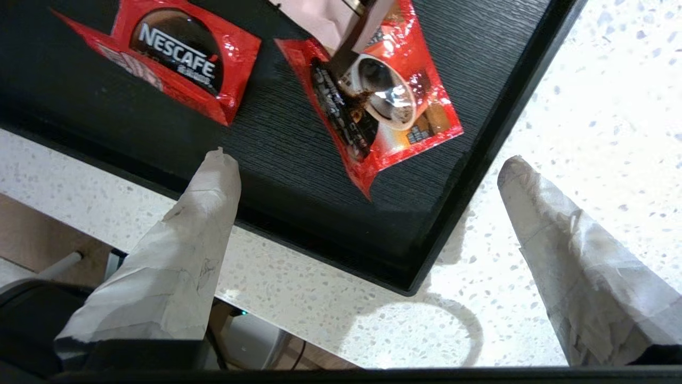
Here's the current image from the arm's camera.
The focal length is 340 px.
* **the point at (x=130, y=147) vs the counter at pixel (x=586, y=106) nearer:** the counter at pixel (x=586, y=106)
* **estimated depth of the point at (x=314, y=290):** 19.4 cm
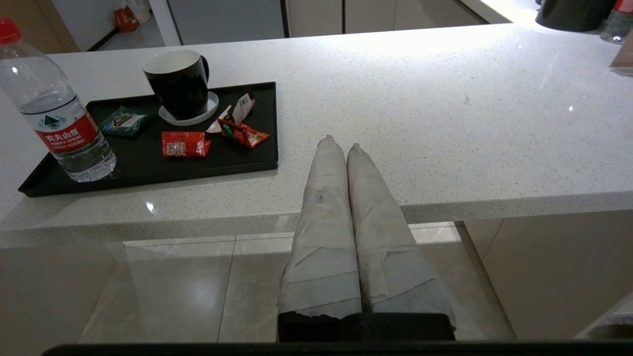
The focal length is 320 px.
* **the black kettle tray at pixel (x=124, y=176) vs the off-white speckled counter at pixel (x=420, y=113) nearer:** the black kettle tray
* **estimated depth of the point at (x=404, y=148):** 46.5 cm
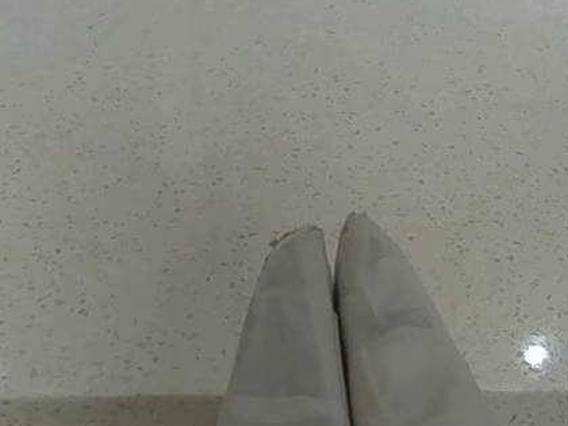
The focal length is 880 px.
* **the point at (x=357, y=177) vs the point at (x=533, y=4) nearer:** the point at (x=357, y=177)
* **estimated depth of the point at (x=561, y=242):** 48.2 cm
